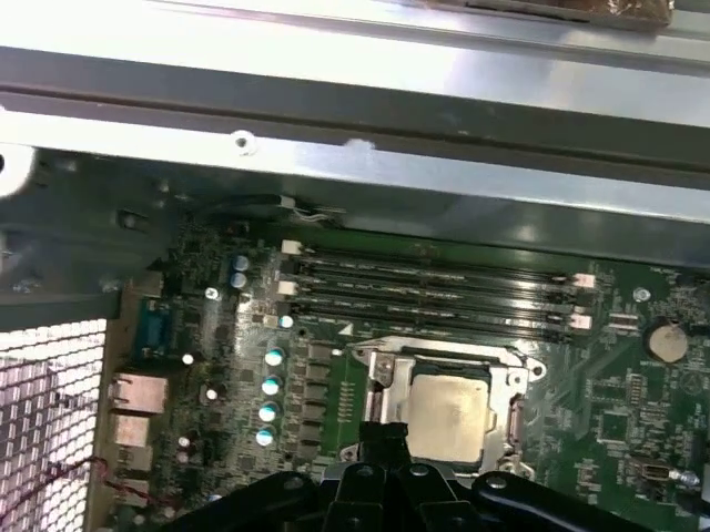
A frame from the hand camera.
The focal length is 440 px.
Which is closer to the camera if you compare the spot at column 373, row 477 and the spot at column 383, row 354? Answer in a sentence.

Weighing the spot at column 373, row 477 against the spot at column 383, row 354 for camera distance, the nearer is the spot at column 373, row 477.

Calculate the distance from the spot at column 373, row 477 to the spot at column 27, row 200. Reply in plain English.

Straight-line distance, the spot at column 373, row 477 to the spot at column 27, row 200: 10.9 cm.

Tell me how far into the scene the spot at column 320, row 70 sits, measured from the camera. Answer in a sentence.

In camera coordinates, the spot at column 320, row 70 has a depth of 26.0 cm.

